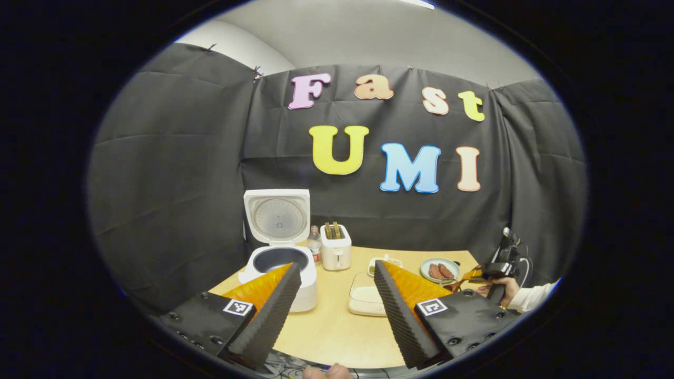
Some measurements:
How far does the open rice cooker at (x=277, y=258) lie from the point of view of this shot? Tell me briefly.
The open rice cooker at (x=277, y=258) sits 652 millimeters from the camera.
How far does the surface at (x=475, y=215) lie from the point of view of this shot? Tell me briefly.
The surface at (x=475, y=215) sits 861 millimeters from the camera.
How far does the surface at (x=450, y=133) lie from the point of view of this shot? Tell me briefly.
The surface at (x=450, y=133) sits 837 millimeters from the camera.
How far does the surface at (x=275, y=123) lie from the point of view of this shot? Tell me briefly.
The surface at (x=275, y=123) sits 1050 millimeters from the camera.
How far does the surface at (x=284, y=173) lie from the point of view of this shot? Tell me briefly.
The surface at (x=284, y=173) sits 1063 millimeters from the camera.
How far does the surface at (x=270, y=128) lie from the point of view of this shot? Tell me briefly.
The surface at (x=270, y=128) sits 1056 millimeters from the camera.
